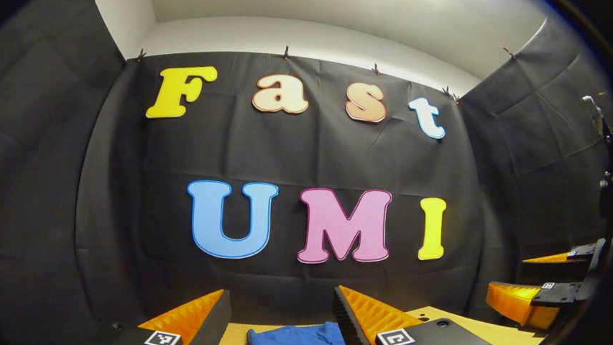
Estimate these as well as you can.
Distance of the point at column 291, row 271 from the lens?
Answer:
25.6 in
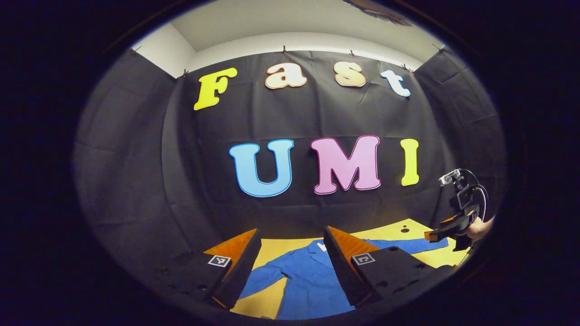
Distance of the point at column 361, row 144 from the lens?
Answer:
23.3 in
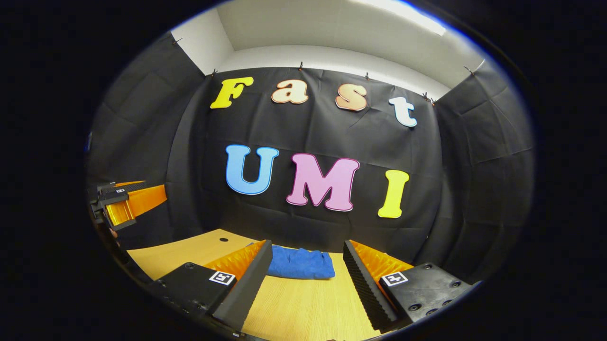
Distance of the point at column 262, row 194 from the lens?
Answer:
31.0 in
